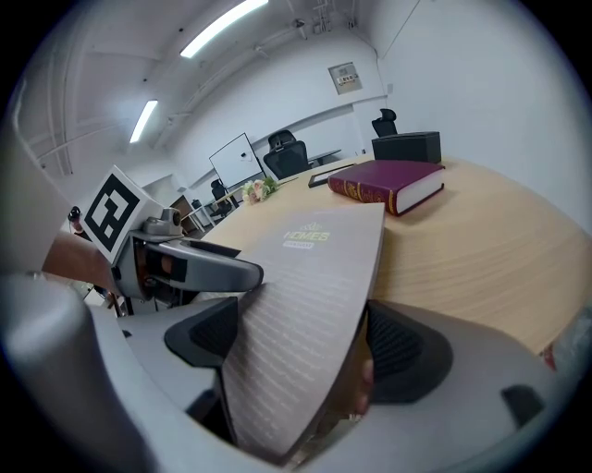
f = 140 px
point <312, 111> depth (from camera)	205.6 centimeters
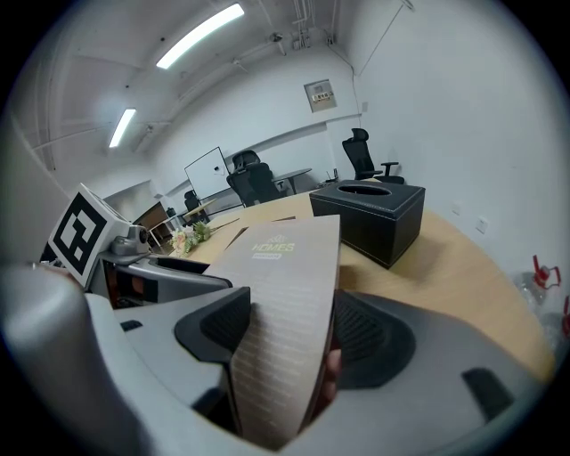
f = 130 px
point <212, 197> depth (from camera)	306.4 centimeters
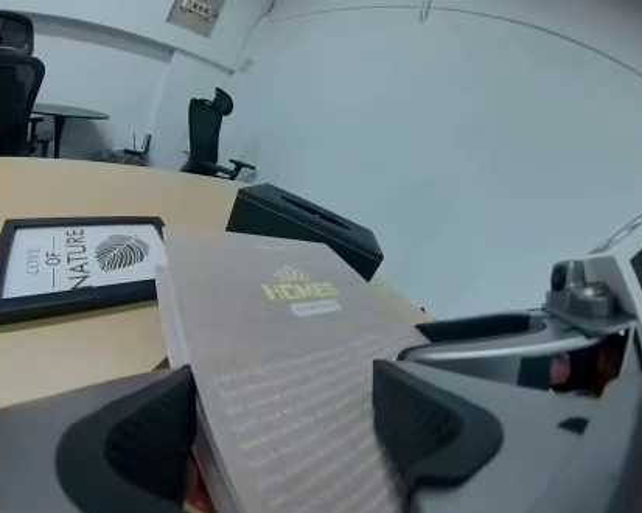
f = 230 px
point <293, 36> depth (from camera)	157.7 centimeters
